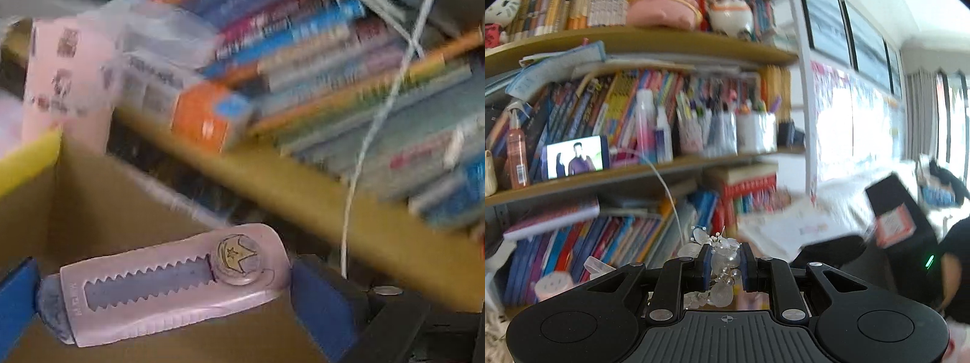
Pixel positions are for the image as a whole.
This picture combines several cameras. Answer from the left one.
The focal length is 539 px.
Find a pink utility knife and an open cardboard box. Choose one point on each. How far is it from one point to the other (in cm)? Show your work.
Pink utility knife: at (174, 291), depth ~ 13.9 cm
Open cardboard box: at (8, 205), depth ~ 33.5 cm
Offset across the image ~ 10.2 cm
Depth offset = 33.5 - 13.9 = 19.6 cm
Distance = sqrt(offset across the image**2 + depth offset**2) = sqrt(10.2**2 + 19.6**2) = 22.1 cm
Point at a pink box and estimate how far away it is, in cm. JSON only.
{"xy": [70, 83], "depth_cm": 45.1}
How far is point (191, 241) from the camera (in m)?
0.146
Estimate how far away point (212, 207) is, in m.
0.524
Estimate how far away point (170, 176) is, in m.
0.541
